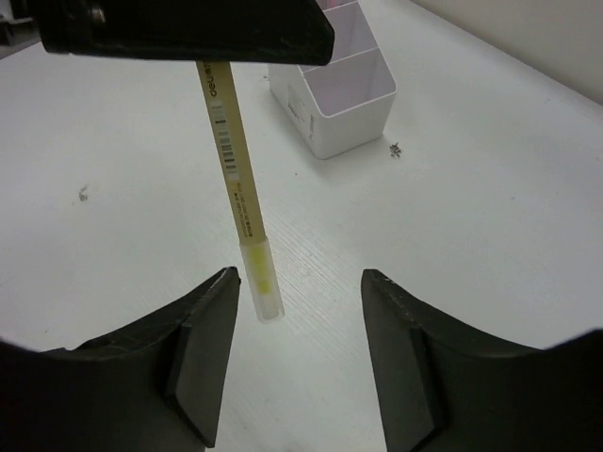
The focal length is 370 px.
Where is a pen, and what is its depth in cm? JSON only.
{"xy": [236, 169], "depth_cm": 12.8}
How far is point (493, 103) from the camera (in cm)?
47.7
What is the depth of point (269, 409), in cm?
30.3
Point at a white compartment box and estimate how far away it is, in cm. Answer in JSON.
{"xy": [330, 94], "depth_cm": 41.2}
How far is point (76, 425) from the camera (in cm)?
5.1
